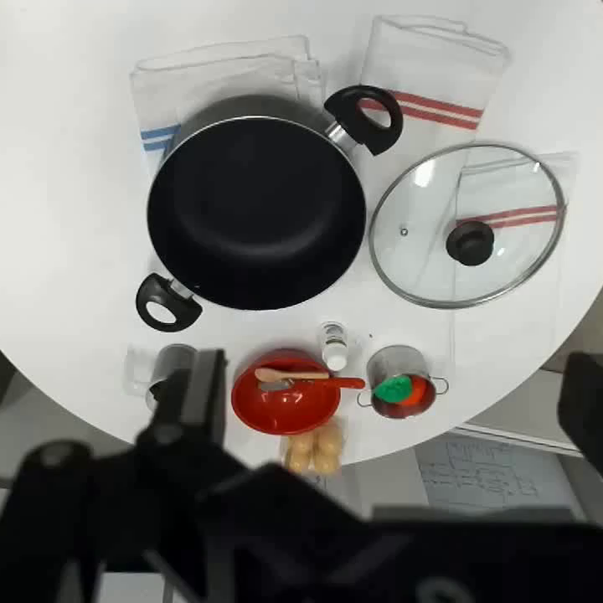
I'm curious, is the lid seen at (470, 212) wider than 100 millimeters? Write 1 for yes and 0 for no. Answer: 1
Keeping the pot seen at (258, 191) where it is, which way must the lid be moved to reach it, right or left? Answer: left
